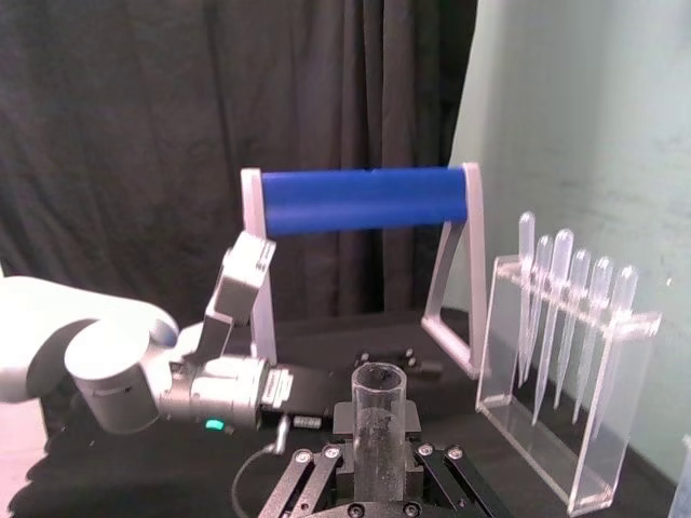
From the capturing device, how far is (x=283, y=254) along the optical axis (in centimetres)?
113.7

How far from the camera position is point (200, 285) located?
118.7cm

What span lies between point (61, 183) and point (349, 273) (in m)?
0.761

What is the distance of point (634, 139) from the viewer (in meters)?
0.718

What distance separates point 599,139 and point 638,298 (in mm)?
301

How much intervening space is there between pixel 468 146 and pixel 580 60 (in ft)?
1.512

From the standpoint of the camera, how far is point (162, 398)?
323mm

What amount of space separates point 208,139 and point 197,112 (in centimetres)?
6.8

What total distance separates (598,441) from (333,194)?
1.168 feet

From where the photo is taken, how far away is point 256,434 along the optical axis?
47.3 centimetres

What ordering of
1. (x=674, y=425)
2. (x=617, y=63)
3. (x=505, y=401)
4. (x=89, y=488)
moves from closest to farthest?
1. (x=89, y=488)
2. (x=505, y=401)
3. (x=674, y=425)
4. (x=617, y=63)

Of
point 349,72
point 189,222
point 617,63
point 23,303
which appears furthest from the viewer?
point 189,222

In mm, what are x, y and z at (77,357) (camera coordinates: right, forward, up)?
(-202, 312, -68)

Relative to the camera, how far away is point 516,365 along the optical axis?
511mm

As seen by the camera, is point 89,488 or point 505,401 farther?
point 505,401

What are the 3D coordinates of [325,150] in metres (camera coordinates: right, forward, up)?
(-0.060, 1.047, 0.284)

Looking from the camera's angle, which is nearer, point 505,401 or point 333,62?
point 505,401

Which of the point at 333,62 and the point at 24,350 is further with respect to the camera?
the point at 333,62

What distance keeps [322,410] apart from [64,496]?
10.82 inches

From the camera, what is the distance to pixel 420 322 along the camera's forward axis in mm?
732

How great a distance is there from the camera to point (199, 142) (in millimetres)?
1066

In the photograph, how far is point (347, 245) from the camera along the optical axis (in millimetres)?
1016

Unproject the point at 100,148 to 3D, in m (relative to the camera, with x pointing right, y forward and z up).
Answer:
(-0.620, 1.051, 0.293)
